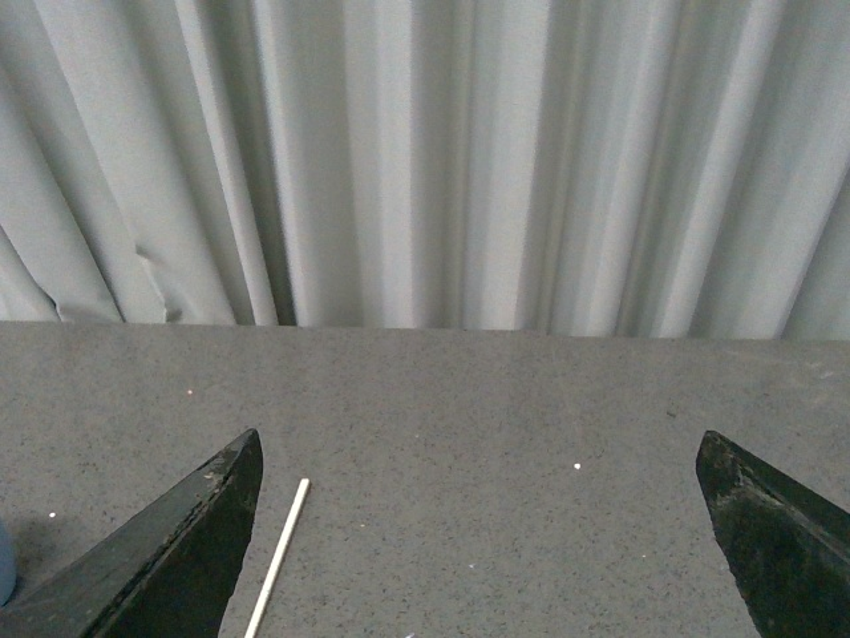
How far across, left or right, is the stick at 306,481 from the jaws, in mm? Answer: Left by 113 mm.
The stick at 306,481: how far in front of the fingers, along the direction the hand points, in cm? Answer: 25 cm.
